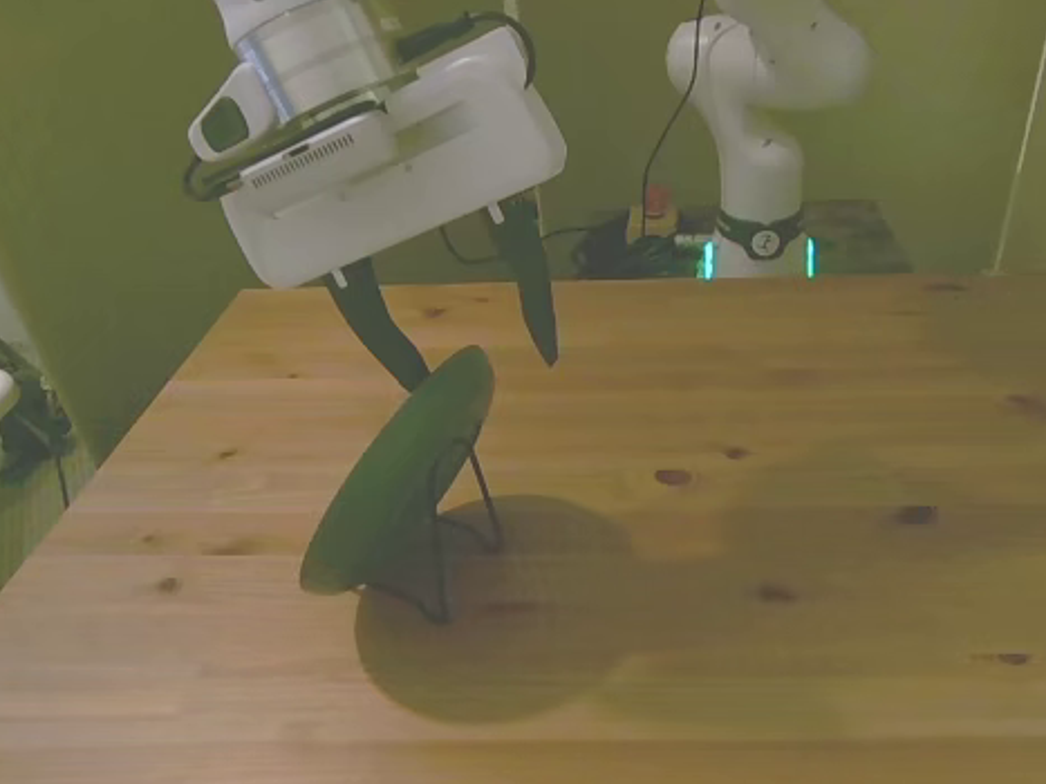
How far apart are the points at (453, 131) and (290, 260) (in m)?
0.132
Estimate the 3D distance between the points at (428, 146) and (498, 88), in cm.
5.1
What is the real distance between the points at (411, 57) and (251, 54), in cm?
7.8
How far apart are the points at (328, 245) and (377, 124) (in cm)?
7.9
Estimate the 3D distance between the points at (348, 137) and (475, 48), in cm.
8.7
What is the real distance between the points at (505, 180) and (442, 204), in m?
0.040
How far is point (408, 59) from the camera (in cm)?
46.6
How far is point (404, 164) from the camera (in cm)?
47.2
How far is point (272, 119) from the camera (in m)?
0.455
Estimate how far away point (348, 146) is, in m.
0.477
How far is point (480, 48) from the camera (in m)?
0.450
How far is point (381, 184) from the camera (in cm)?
47.9
